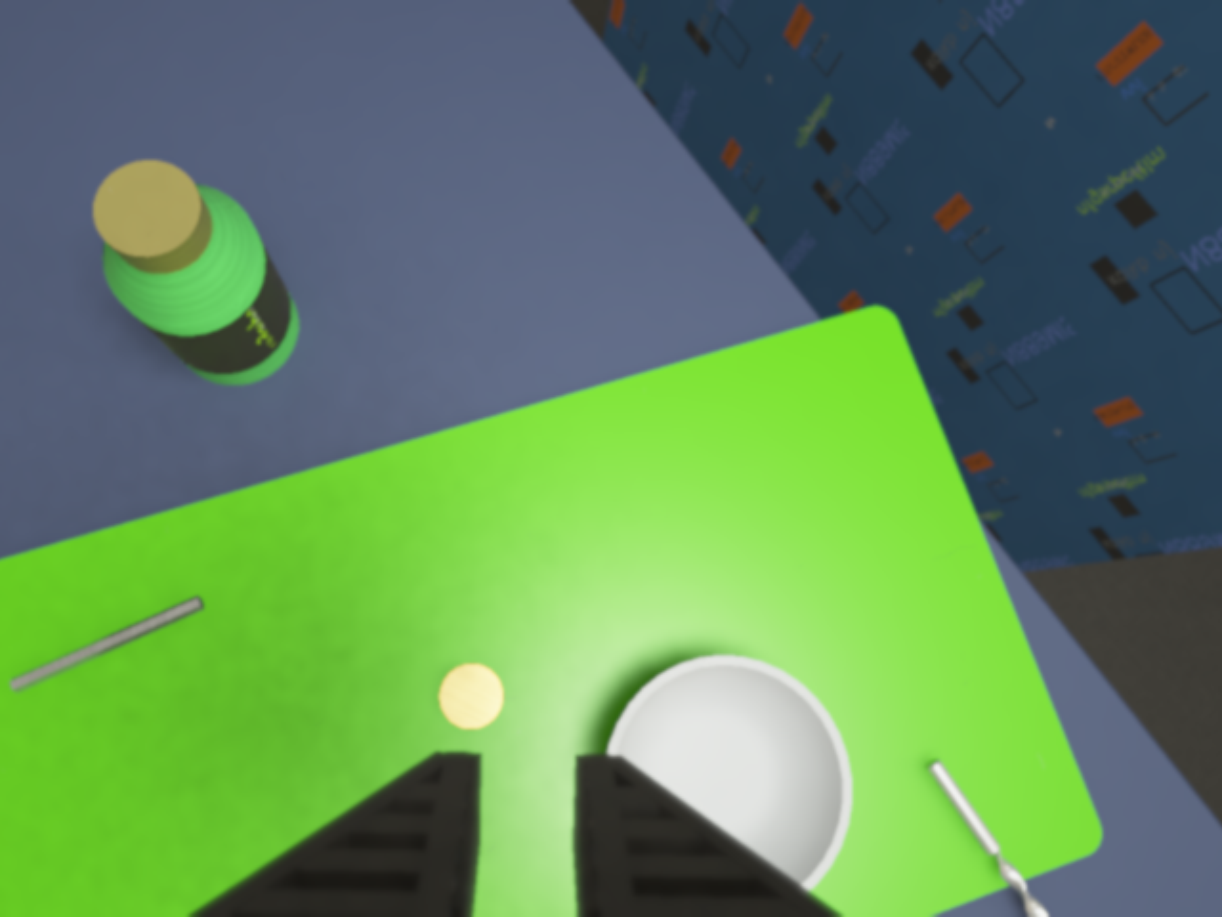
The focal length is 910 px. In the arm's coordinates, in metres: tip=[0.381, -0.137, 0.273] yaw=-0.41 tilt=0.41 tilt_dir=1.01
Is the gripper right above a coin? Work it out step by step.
Coin: pixel (470, 696)
Spot straight below the gripper: (492, 695)
Offset right in the image ≈ -0.008 m
Offset up in the image ≈ 0.000 m
Image right, in the arm's axes = (cos(yaw), sin(yaw)) = (cos(-0.41), sin(-0.41)) = (0.917, -0.399)
Image up, in the arm's axes = (-sin(yaw), cos(yaw)) = (0.399, 0.917)
Move = offset right × image right + offset up × image up = -0.008 × (0.917, -0.399) + 0.000 × (0.399, 0.917) = (-0.007, 0.003) m
New position = tip + move = (0.381, -0.137) + (-0.007, 0.003) = (0.374, -0.134) m
Length of the move = √((-0.007)² + 0.003²) = 0.008 m
Lined up (within 0.02 m)? 0.008 < 0.02, so yes
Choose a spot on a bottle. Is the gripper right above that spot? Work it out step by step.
Bottle: pixel (195, 272)
Spot straight below the gripper: (492, 695)
Offset right in the image ≈ -0.095 m
Offset up in the image ≈ 0.129 m
Image right, in the arm's axes = (cos(yaw), sin(yaw)) = (cos(-0.41), sin(-0.41)) = (0.917, -0.399)
Image up, in the arm's axes = (-sin(yaw), cos(yaw)) = (0.399, 0.917)
Move = offset right × image right + offset up × image up = -0.095 × (0.917, -0.399) + 0.129 × (0.399, 0.917) = (-0.036, 0.156) m
New position = tip + move = (0.381, -0.137) + (-0.036, 0.156) = (0.345, 0.019) m
Length of the move = √((-0.036)² + 0.156²) = 0.160 m
Lined up (within 0.02 m)? 0.160 ≥ 0.02, so no
